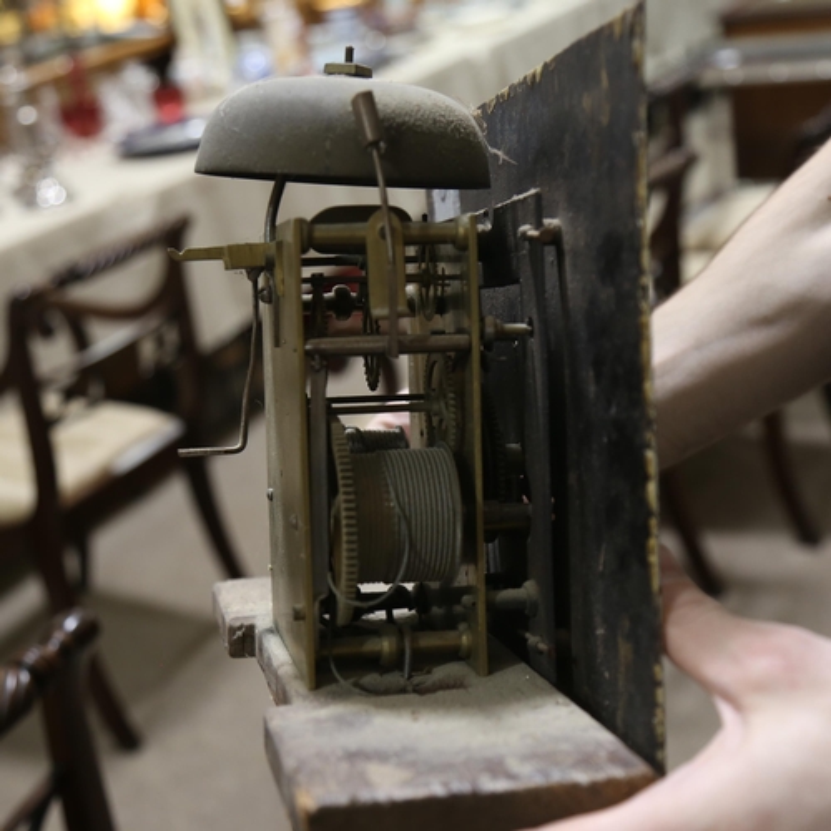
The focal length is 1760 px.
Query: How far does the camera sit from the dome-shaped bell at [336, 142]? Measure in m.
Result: ~0.663m.
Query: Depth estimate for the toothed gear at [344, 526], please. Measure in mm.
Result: ~668mm.
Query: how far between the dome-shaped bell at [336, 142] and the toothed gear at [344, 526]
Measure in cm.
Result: ~14.5cm.
